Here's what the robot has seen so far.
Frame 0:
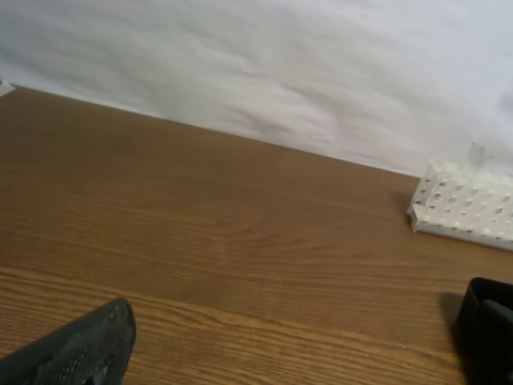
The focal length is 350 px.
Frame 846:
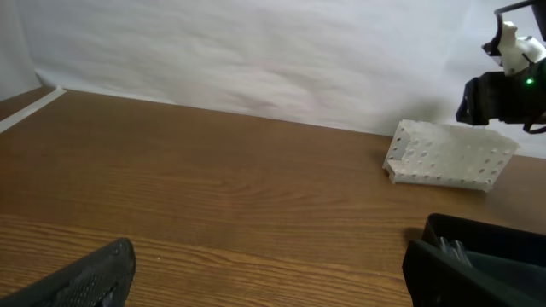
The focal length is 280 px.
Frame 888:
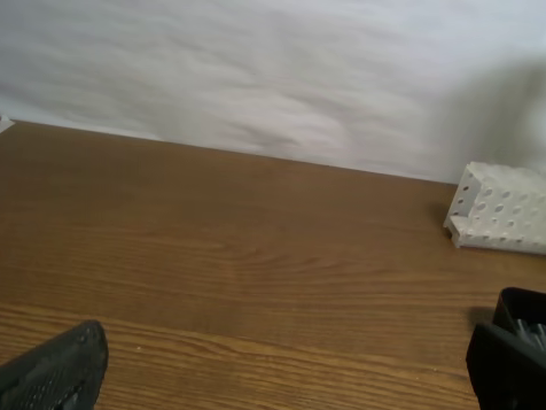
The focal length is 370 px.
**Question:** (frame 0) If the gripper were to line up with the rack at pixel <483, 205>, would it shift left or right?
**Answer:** right

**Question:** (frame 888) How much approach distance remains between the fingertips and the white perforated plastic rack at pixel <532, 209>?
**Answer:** 33cm

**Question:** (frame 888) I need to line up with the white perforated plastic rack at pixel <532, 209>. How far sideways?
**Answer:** right: 28cm

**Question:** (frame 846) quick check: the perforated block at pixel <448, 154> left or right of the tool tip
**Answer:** right

